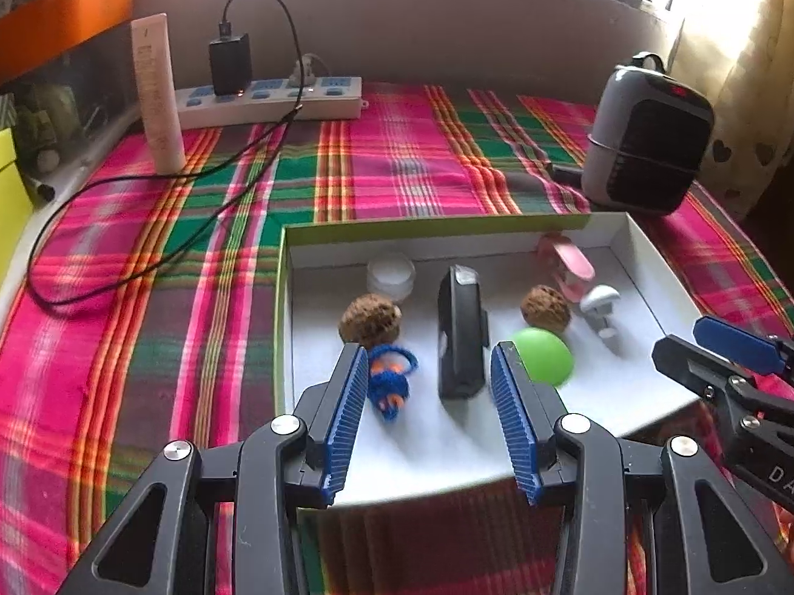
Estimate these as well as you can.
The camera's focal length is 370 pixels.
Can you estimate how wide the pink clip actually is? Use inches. roughly 1.0 in
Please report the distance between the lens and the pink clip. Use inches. Close to 9.1 in.
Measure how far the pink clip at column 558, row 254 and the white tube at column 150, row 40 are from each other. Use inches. roughly 13.7 in
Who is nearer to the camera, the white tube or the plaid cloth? The plaid cloth is nearer.
